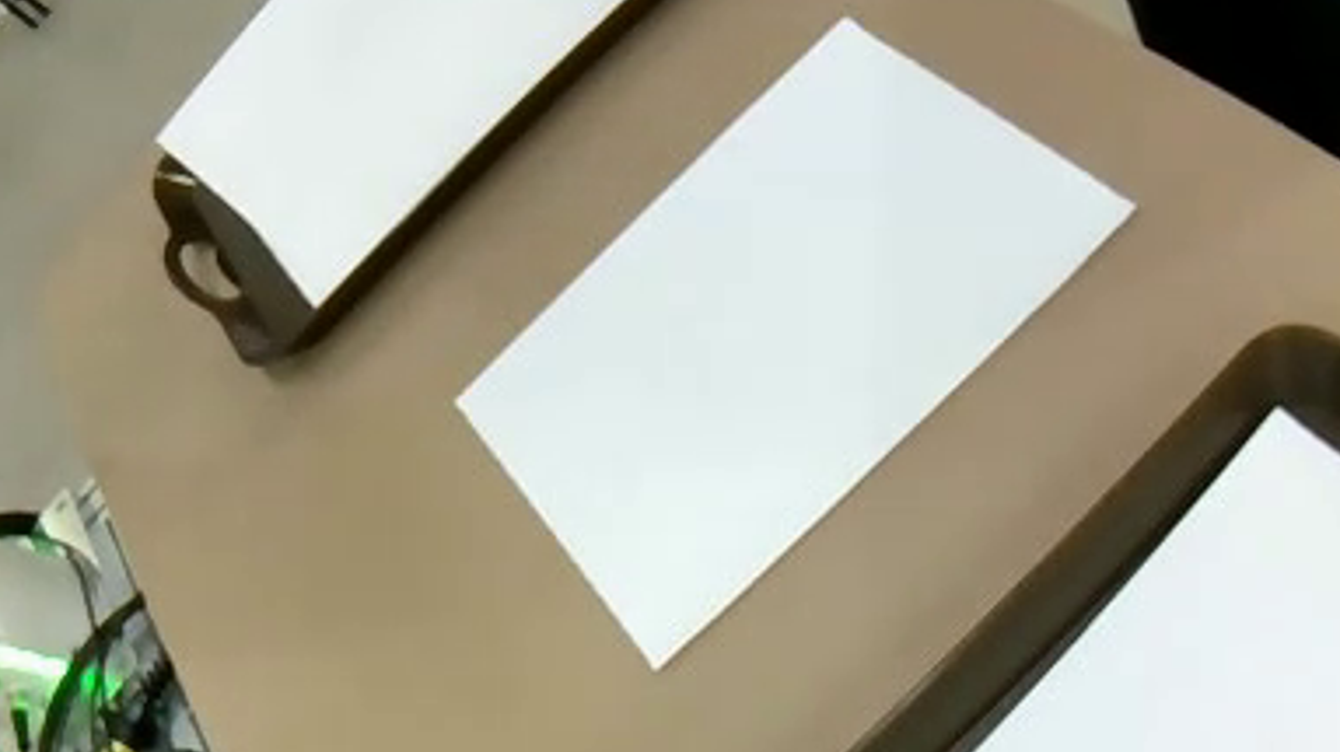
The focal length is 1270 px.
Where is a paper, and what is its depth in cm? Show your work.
Pixel: (869, 229)
Edge pixels: (557, 534), (992, 114)
Size in the image = √((992 − 557)² + (534 − 114)²) = 605 px
Actual size ≈ 29.4 cm
Distance from the camera = focal length × actual size ÷ size in the image = 1270 × 29.4 ÷ 605 = 61.7 cm
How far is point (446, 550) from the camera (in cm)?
64.0
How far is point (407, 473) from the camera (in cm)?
67.2
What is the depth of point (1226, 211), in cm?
49.5
